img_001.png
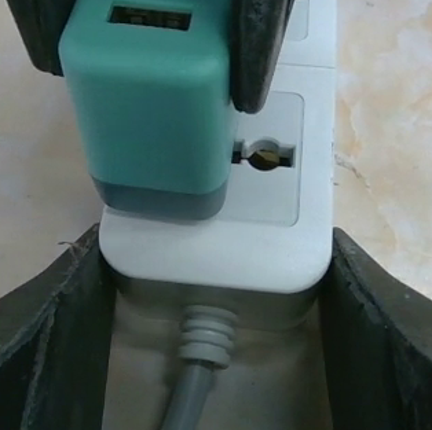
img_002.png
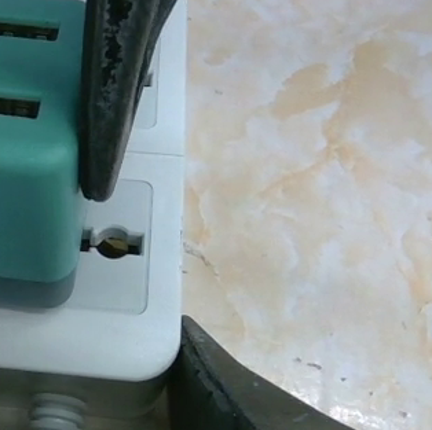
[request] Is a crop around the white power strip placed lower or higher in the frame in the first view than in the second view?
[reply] higher
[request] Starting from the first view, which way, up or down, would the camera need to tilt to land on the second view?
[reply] up
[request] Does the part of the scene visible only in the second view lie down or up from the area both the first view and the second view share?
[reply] up
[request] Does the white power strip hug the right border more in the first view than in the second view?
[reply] yes
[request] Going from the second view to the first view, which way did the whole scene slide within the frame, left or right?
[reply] right
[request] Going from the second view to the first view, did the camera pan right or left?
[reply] left
